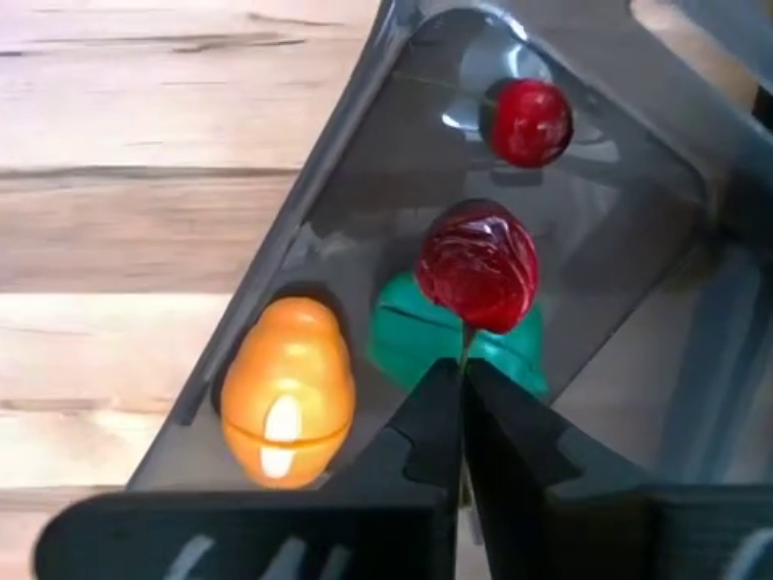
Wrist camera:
As the camera sees it, on which side, right or left, is the orange fruit seen at 282,387 free to be touched without a sideways swipe also catching the dark red fruit seen at 475,266?
(A) right
(B) left
Answer: (B) left
If someone blew on the small red fruit seen at 532,120 from the side facing away from the middle of the photo, which way would it drift in the image, right or left?
(A) left
(B) right
Answer: (A) left
Swinging the camera right or left would put the small red fruit seen at 532,120 closer to the centre of view. Which is it?
(A) left
(B) right
Answer: (B) right
Is it wrong to say that the orange fruit seen at 282,387 sits right of the dark red fruit seen at 475,266 from the camera's point of view?
(A) yes
(B) no
Answer: (A) yes
If both were the same real size, which would look bigger in the photo: the orange fruit seen at 282,387 or the dark red fruit seen at 475,266?
(A) the orange fruit
(B) the dark red fruit
Answer: (B) the dark red fruit
If the photo were read like a map with north at the top, which of the small red fruit seen at 532,120 or the orange fruit seen at 282,387 would be further north?
(A) the orange fruit
(B) the small red fruit
Answer: (B) the small red fruit
